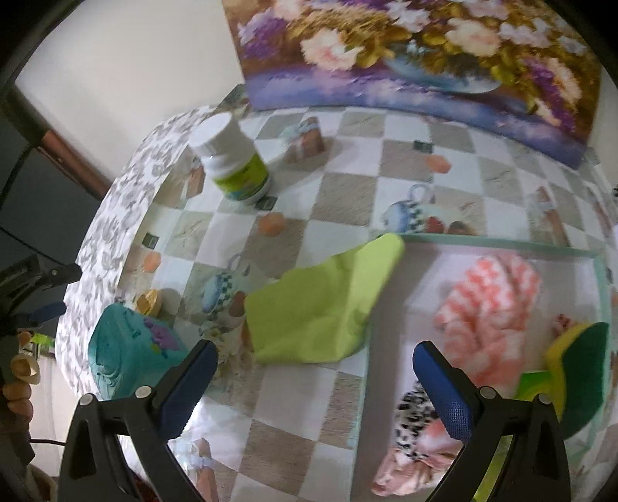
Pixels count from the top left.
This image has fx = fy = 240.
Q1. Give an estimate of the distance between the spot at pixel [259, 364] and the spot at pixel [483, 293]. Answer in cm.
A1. 20.0 centimeters.

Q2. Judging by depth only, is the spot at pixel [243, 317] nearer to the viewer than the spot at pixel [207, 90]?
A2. Yes.

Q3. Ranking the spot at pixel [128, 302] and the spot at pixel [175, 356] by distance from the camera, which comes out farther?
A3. The spot at pixel [128, 302].

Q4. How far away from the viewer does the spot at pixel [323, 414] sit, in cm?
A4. 17.1 centimeters.

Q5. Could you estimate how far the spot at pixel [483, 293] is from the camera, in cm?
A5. 15.4 centimeters.

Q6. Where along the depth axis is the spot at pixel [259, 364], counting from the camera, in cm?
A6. 19.7 centimeters.

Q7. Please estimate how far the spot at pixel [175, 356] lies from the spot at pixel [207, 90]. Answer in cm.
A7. 54.5 centimeters.

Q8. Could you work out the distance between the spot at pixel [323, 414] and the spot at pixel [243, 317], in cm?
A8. 11.4 centimeters.

